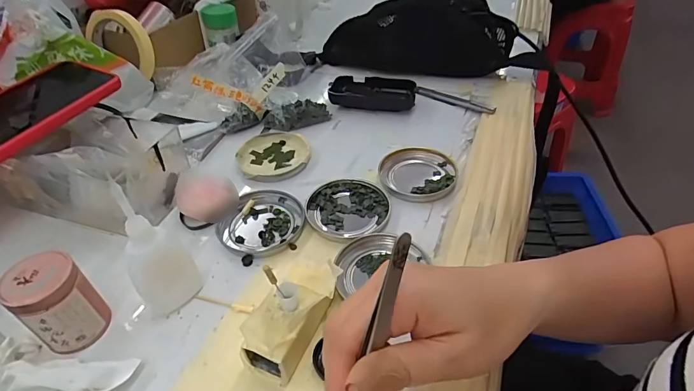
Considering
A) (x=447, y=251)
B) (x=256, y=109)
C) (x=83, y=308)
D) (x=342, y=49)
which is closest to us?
(x=83, y=308)

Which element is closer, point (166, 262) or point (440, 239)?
point (166, 262)

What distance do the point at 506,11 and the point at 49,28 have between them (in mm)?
1016

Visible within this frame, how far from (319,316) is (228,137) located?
272 millimetres

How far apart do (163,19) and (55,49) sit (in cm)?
16.3

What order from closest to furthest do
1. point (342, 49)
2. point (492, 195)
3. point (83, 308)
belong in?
point (83, 308), point (492, 195), point (342, 49)

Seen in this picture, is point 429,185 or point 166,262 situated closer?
point 166,262

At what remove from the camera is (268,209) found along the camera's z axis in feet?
1.317

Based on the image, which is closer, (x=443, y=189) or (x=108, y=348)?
(x=108, y=348)

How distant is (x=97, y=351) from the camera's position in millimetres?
296

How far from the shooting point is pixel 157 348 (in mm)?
298

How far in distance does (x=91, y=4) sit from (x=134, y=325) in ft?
1.822

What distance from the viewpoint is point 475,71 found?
584 mm

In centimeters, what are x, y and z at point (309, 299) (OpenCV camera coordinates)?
(-2.6, 7.3, 28.7)

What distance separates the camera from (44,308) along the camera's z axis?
263mm

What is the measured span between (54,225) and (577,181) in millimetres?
1158

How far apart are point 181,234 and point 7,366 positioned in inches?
5.94

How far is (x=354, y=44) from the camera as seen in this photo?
2.060 ft

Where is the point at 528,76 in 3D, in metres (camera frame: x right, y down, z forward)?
(0.254, -0.167, 0.575)

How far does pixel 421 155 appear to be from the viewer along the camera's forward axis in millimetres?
450

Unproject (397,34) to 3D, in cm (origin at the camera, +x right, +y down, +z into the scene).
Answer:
(7.4, -23.5, 60.1)

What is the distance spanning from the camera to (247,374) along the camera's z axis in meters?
0.281

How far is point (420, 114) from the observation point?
0.531 meters
